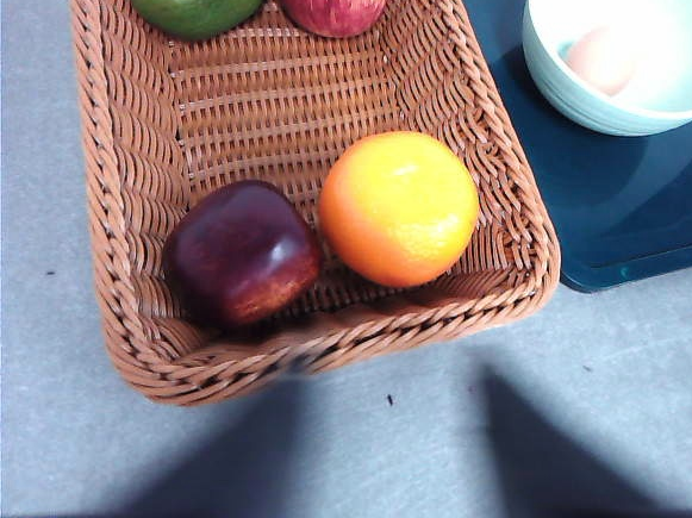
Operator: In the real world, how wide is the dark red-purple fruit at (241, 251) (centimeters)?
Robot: 6.0 centimeters
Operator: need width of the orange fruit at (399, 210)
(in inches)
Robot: 2.9 inches
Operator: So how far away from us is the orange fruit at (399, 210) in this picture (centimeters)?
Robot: 23.9 centimeters
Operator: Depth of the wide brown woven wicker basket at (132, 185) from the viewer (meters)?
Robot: 0.238 meters
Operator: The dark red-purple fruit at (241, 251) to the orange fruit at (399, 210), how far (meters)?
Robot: 0.069 meters
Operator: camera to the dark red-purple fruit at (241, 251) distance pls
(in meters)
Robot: 0.219 meters
